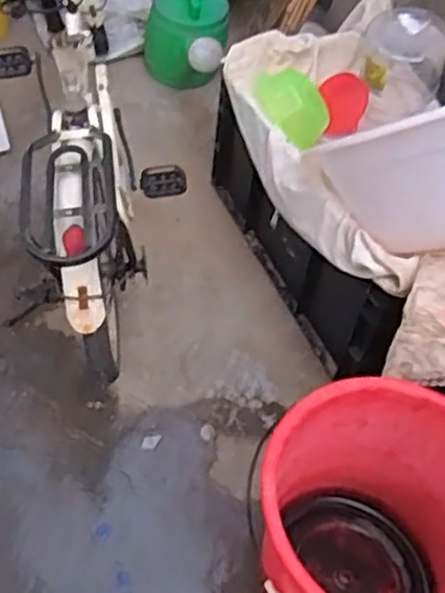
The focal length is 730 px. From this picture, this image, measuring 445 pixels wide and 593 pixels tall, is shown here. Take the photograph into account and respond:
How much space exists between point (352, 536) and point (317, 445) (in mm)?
217

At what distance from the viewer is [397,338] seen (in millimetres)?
1089

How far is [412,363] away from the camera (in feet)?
3.57

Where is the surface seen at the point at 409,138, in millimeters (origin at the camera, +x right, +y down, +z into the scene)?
(269, -234, 1101)

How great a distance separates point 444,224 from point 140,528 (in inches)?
25.84

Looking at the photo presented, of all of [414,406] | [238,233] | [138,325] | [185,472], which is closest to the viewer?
[414,406]

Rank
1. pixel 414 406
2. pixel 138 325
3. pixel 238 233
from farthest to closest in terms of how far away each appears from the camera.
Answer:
pixel 238 233
pixel 138 325
pixel 414 406

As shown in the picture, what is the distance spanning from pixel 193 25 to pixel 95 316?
967 mm

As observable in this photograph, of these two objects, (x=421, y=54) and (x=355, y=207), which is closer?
(x=355, y=207)

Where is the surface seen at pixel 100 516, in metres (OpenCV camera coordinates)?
(-0.200, 0.349, 1.222)

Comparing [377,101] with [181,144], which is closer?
[377,101]

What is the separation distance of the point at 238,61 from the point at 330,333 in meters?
0.55

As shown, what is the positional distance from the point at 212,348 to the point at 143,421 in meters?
0.21

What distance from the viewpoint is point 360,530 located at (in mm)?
1265

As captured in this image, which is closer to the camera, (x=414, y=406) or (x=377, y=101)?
(x=414, y=406)

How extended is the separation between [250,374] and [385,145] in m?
0.50

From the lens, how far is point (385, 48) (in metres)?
1.40

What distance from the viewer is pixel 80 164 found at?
1.09 meters

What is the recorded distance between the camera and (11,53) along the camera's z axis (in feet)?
4.72

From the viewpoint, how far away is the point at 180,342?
1.44m

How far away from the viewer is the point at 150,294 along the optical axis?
4.865 feet

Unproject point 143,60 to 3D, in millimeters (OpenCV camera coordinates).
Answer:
(-210, -640, 1916)

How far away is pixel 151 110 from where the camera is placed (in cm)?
179.0
